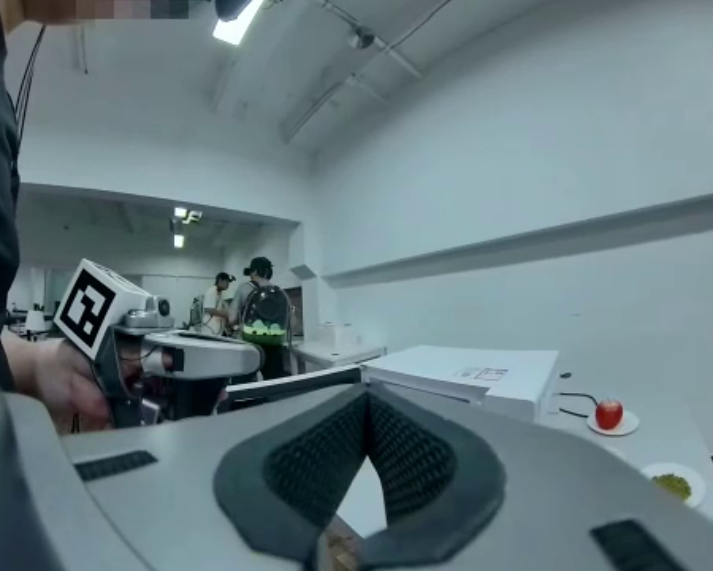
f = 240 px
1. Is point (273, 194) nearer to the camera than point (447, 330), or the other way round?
point (447, 330)
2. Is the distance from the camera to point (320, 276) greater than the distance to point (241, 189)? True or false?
True.
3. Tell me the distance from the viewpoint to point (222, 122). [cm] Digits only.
220
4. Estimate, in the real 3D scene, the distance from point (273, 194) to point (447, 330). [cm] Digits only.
235
